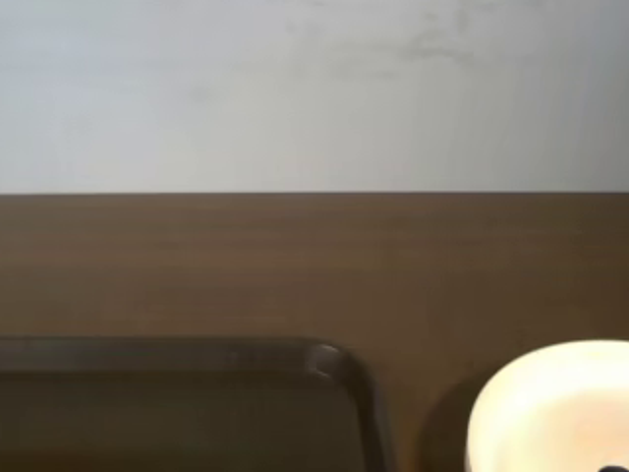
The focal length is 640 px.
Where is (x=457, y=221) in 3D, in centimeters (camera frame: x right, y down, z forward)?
(12.6, -1.2, 57.6)

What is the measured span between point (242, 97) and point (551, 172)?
0.998 feet

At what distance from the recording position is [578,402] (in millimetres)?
340

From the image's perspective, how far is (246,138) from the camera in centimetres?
60.6

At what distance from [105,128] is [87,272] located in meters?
0.172

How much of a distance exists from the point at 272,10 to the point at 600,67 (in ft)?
0.970

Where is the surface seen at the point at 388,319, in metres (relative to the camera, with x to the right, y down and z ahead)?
(0.050, 0.057, 0.436)

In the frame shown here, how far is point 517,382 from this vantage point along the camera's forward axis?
33.0cm

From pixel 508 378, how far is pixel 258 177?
35.7 cm

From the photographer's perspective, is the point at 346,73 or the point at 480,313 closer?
the point at 480,313

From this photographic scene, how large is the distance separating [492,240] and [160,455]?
0.337m

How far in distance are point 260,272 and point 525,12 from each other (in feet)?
1.052

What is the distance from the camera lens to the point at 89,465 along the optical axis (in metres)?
0.309

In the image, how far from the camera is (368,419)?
0.333m

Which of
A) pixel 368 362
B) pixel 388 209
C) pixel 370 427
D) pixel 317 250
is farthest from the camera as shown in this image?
pixel 388 209

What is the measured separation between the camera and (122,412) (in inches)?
13.55

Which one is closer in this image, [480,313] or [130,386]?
[130,386]

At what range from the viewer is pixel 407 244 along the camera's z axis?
53.5 centimetres

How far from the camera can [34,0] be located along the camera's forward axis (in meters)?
0.543

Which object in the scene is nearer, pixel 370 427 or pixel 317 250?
pixel 370 427

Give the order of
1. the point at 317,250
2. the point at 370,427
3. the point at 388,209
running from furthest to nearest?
1. the point at 388,209
2. the point at 317,250
3. the point at 370,427

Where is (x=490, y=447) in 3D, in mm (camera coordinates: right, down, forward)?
(81, 98, 295)

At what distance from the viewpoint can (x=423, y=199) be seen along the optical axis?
0.616 m
